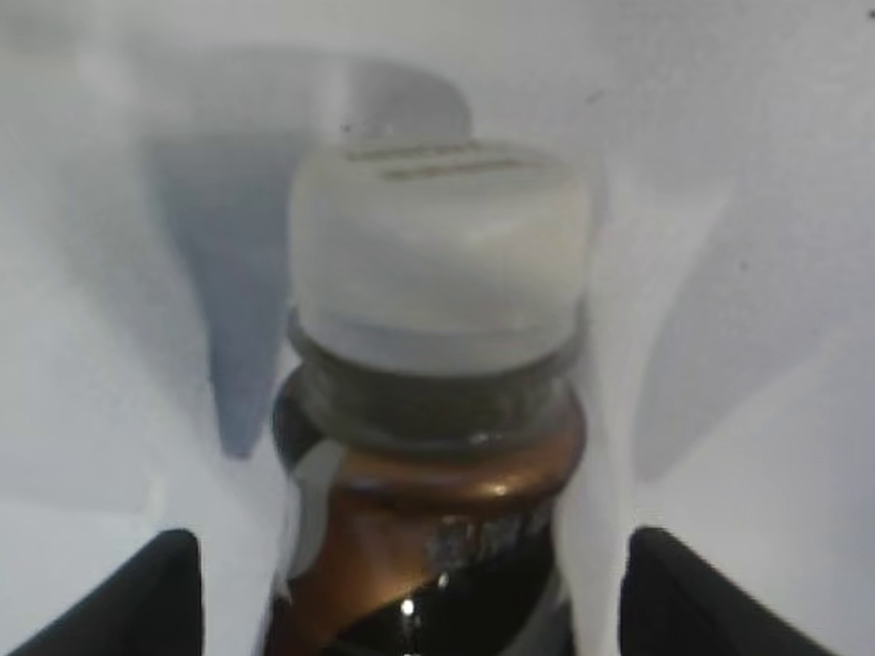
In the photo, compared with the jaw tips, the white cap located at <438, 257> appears higher.
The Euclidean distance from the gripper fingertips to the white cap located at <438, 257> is 61 mm.
